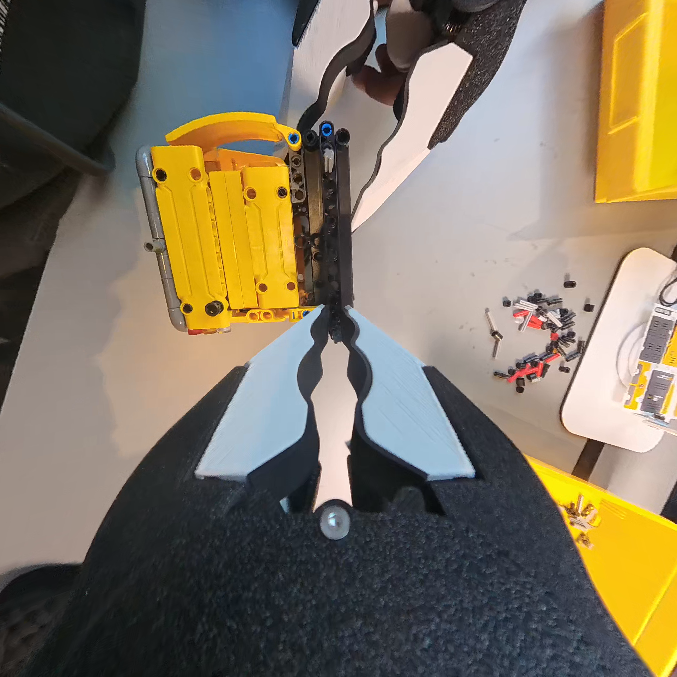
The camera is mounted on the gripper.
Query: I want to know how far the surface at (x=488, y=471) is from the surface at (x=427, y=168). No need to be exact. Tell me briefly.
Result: Straight line: 11 inches.
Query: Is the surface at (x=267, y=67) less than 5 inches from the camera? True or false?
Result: false
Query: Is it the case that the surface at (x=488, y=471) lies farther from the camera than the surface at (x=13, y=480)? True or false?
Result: false
